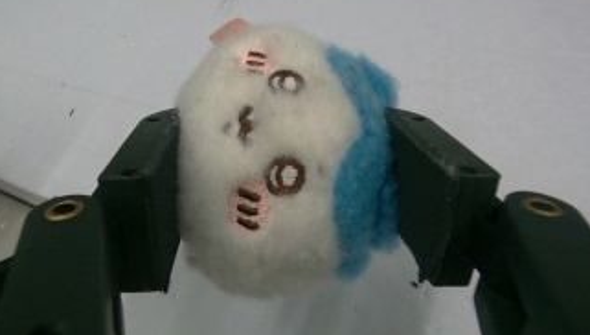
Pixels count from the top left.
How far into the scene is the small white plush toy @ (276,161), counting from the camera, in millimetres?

Roughly 79 millimetres.

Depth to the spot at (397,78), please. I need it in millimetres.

That's 178 millimetres.

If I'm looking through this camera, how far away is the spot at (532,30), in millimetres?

The camera is 180 millimetres from the spot at (532,30).

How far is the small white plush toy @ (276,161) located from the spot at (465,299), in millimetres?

That's roughly 93 millimetres.

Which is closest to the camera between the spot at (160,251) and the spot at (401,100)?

Looks like the spot at (160,251).

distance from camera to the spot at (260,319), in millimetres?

The camera is 140 millimetres from the spot at (260,319).

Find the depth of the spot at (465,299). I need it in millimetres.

136 millimetres, roughly.

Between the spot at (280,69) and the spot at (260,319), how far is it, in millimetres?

It's about 92 millimetres.

